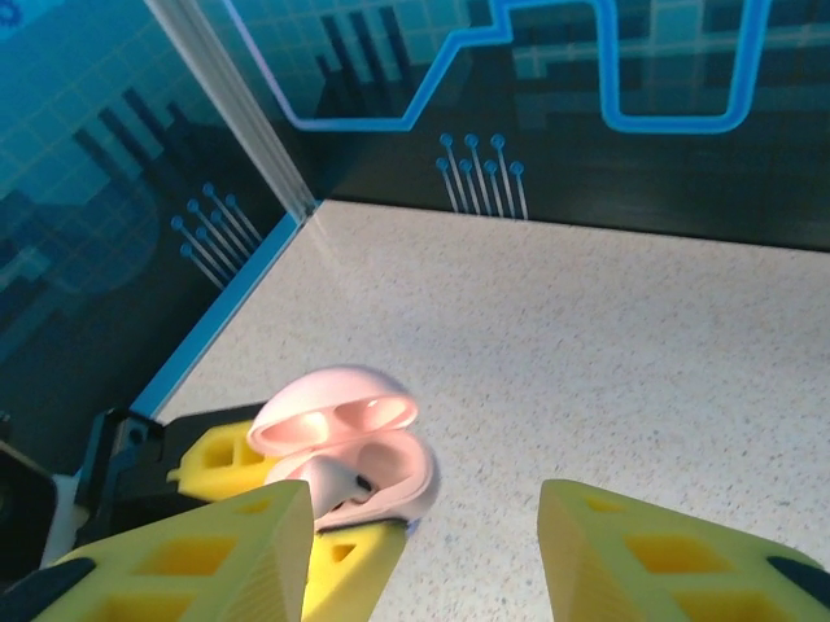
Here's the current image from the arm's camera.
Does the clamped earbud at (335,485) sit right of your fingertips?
No.
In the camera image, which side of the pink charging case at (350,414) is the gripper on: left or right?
right
